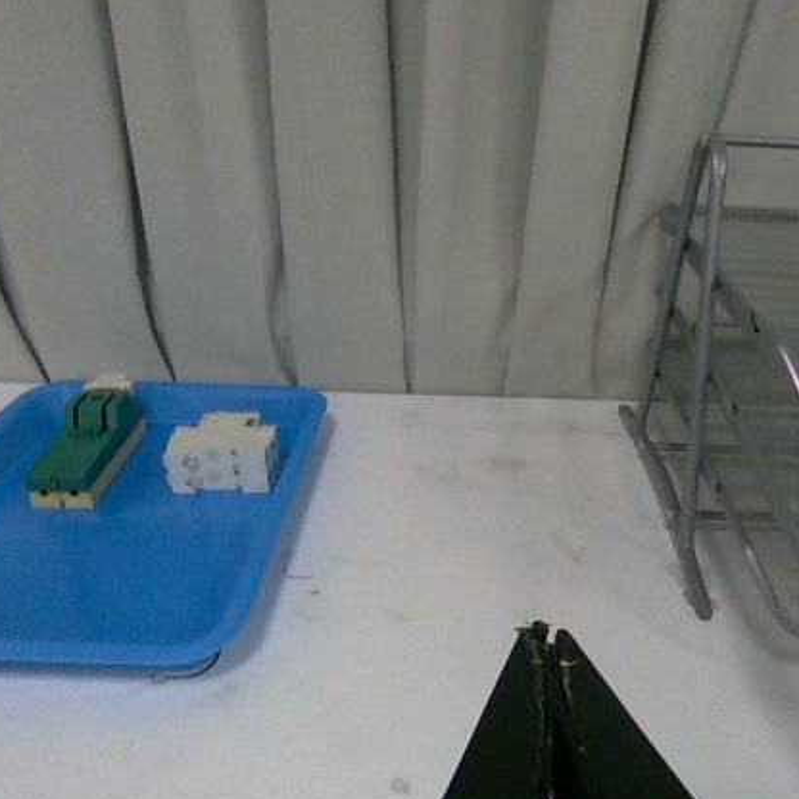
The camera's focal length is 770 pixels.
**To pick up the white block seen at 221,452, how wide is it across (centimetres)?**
8.3

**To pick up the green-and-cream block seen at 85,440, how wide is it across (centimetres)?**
5.5

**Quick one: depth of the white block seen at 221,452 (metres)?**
0.584

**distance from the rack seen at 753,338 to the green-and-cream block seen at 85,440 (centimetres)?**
49.6

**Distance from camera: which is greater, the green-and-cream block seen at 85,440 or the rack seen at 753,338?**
green-and-cream block

